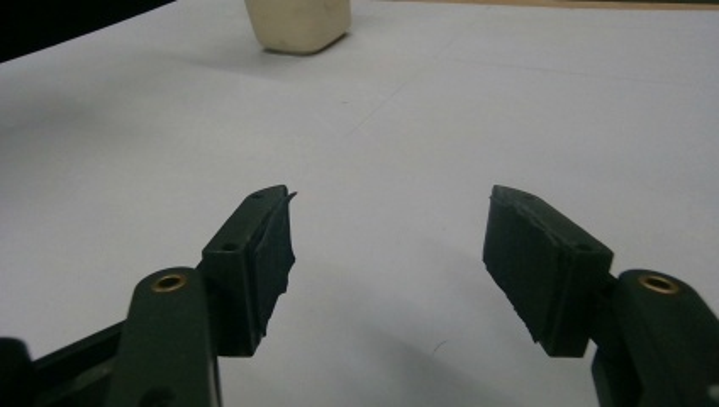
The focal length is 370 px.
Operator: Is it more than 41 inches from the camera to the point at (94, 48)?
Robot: No
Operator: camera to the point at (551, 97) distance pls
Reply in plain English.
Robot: It's about 9.5 inches away.
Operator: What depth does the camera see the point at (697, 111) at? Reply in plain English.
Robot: It's about 8.3 inches away.
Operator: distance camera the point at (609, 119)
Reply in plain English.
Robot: The depth is 8.5 inches.
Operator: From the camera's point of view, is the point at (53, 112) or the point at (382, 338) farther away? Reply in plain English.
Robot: The point at (53, 112) is deeper.
